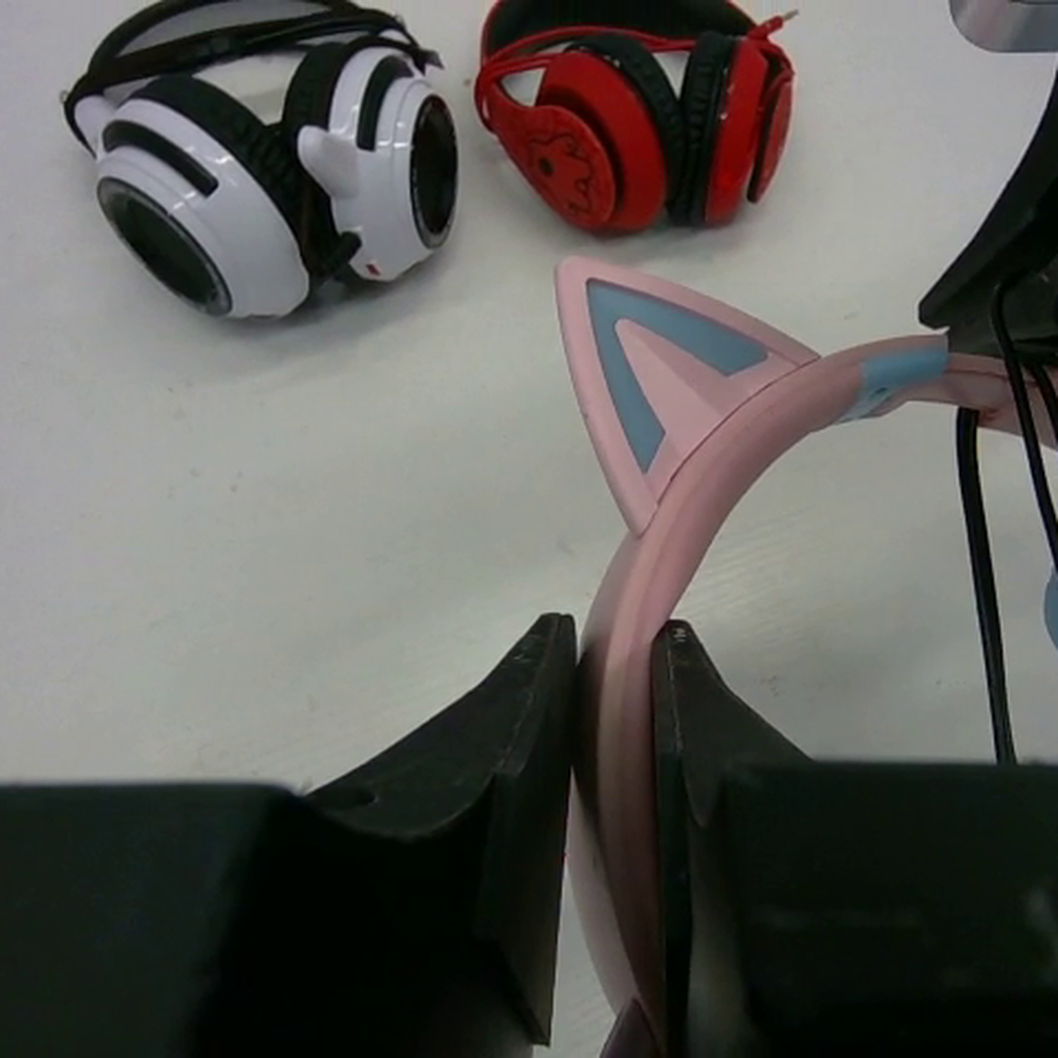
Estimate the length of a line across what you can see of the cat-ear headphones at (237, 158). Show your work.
Actual size ≈ 14.6 cm
Edge pixels: (98, 158), (457, 158)
Size in pixels = 457 - 98 = 359 px
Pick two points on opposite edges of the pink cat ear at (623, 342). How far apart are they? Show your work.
Actual size ≈ 4.1 cm
Edge pixels: (556, 275), (712, 431)
Size in pixels = √((712 - 556)² + (431 - 275)²) = 221 px
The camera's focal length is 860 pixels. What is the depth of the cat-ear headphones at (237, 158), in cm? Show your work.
Depth = focal length × actual size / size in pixels = 860 × 14.6 / 359 = 35.0 cm
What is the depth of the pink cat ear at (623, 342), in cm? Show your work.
Depth = focal length × actual size / size in pixels = 860 × 4.1 / 221 = 16.0 cm
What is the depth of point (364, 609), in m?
0.359
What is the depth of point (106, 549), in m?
0.352
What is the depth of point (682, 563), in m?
0.140
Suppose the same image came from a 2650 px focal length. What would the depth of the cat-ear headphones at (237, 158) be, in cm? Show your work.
Depth = focal length × actual size / size in pixels = 2650 × 14.6 / 359 = 107.8 cm
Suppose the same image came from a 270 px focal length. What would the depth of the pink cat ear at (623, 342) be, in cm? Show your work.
Depth = focal length × actual size / size in pixels = 270 × 4.1 / 221 = 5.0 cm
